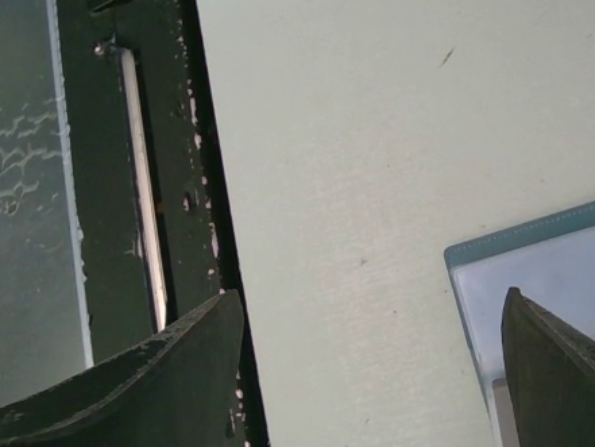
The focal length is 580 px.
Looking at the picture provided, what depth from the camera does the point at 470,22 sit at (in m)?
0.34

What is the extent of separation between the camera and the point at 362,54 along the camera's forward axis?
1.231 ft

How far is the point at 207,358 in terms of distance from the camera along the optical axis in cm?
12.0

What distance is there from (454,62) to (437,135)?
0.04m

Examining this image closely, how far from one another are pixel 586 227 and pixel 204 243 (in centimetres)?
24.8

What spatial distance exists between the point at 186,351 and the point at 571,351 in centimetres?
6.9

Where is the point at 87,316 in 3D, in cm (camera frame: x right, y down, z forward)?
(-15.3, 6.9, 45.1)

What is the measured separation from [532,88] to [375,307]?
15.6cm

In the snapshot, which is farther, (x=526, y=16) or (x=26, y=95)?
(x=26, y=95)

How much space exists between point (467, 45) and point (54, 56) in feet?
1.14

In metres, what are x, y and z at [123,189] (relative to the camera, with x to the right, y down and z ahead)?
(-0.126, -0.025, 0.451)

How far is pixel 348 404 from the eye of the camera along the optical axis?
345 mm

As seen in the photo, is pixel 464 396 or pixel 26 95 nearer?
pixel 464 396

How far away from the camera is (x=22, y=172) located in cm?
51.0

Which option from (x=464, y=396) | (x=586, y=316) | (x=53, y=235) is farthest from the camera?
(x=53, y=235)

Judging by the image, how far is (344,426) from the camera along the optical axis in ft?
1.13

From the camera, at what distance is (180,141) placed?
437 millimetres

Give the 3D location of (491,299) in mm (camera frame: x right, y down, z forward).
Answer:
(103, 40, 297)

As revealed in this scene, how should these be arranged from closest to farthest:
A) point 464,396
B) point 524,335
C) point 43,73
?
point 524,335
point 464,396
point 43,73

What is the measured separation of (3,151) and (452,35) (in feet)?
1.27

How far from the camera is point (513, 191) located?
1.033ft

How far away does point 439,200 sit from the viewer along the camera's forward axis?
1.100 ft

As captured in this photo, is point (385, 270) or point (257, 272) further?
point (257, 272)
